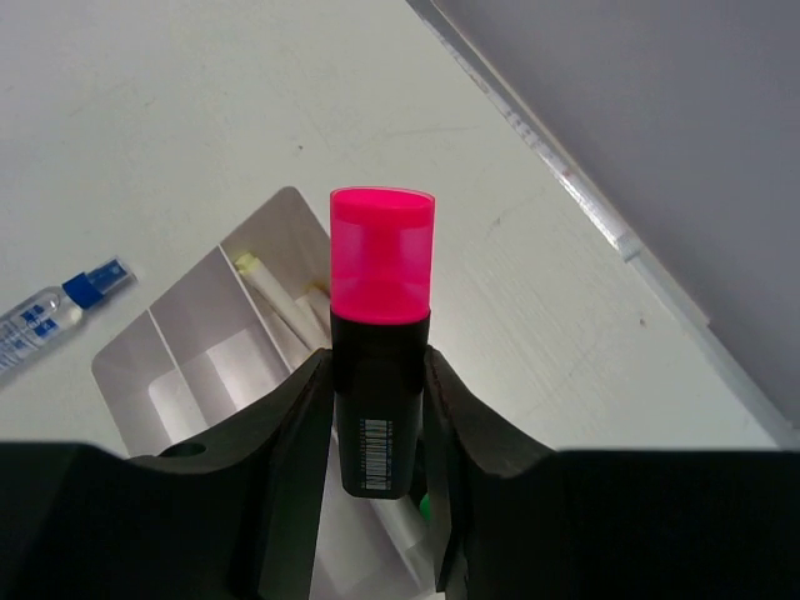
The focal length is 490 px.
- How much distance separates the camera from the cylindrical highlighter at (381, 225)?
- It's about 11.3 centimetres away.
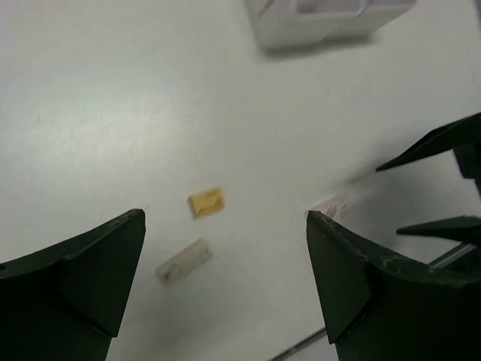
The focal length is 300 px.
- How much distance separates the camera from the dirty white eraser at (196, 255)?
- It's about 29.2 centimetres away.
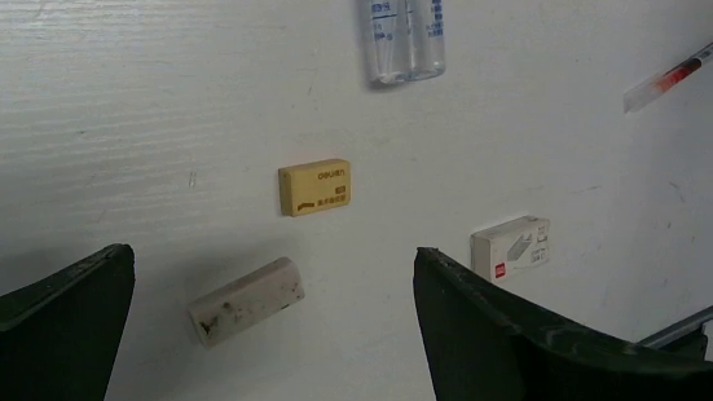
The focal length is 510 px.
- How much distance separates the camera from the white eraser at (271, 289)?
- It's about 24.0 centimetres away.
